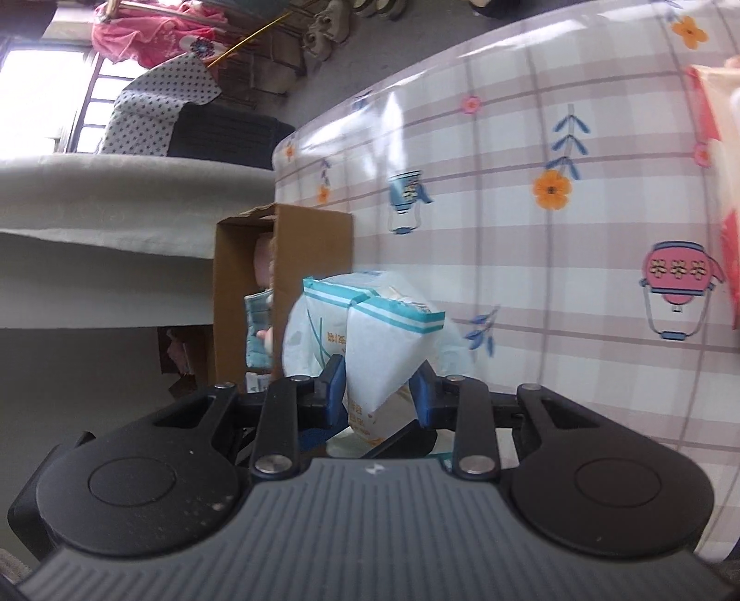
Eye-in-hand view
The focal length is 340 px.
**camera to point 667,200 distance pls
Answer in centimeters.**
19.2

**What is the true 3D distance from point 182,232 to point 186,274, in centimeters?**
14.5

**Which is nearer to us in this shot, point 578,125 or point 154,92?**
point 578,125

